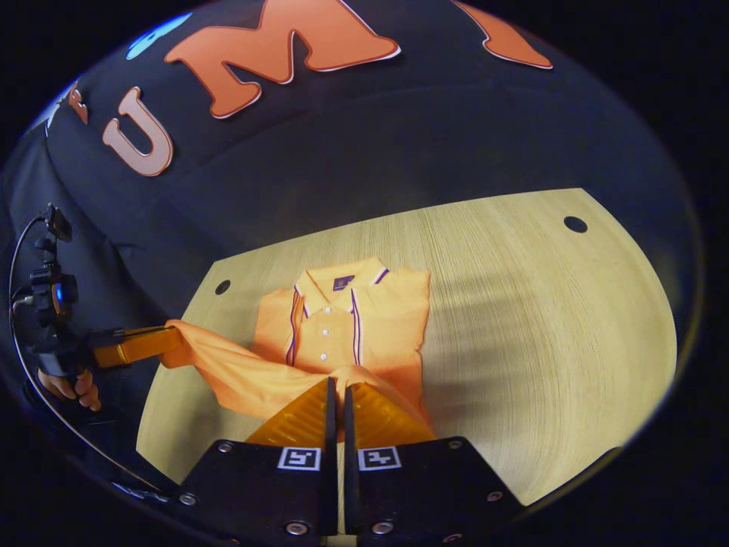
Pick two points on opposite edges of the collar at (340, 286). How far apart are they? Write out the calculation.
True span ~ 14.7 cm
Edge pixels: (300, 295), (381, 279)
Span in the image = sqrt((381 - 300)**2 + (295 - 279)**2) = 83 px
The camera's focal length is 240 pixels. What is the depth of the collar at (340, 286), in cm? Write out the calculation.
Distance = focal length * true span / span in the image = 240 * 14.7 / 83 = 42.5 cm
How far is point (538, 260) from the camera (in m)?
0.280
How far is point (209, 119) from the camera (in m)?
0.328
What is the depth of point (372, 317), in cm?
34.1
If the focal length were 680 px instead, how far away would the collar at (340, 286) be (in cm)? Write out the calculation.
Distance = focal length * true span / span in the image = 680 * 14.7 / 83 = 120.4 cm
